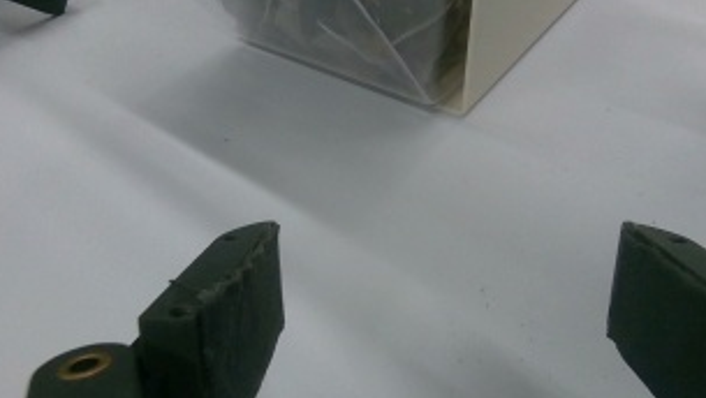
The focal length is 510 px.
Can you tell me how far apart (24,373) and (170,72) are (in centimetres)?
15.1

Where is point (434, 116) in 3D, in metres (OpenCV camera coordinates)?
(0.032, -0.033, 0.199)

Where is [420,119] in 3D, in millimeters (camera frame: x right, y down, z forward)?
(27, -32, 200)

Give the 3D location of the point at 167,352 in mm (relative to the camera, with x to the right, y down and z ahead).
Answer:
(-24, 20, 67)

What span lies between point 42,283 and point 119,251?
26 mm

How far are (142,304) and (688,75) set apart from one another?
0.219 meters

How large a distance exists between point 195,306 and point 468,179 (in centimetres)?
12.3

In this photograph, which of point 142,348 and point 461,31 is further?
point 461,31

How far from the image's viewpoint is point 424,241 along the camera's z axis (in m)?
0.159

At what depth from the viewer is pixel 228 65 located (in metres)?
0.251

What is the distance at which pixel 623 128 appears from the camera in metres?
0.177

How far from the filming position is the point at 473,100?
0.639 feet

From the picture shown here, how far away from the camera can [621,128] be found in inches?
6.99

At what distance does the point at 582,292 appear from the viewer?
0.137 metres

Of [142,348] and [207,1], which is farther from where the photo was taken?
[207,1]

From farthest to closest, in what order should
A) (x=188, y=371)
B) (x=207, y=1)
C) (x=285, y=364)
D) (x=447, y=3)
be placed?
(x=207, y=1) > (x=447, y=3) > (x=285, y=364) > (x=188, y=371)

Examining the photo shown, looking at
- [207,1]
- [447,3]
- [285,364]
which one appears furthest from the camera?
[207,1]

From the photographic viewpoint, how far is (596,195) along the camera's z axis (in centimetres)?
15.9

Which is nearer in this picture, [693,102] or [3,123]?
[693,102]

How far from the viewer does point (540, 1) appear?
0.207 m

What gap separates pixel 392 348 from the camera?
0.137 meters

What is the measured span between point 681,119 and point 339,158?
0.128 meters

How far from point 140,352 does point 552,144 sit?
154 mm
